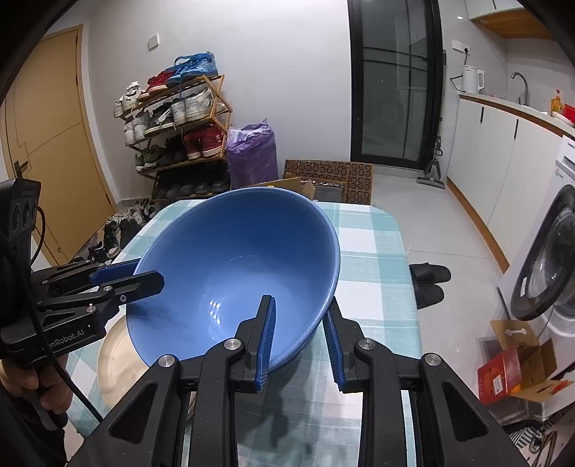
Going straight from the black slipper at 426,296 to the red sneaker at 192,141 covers 51.5 inches.
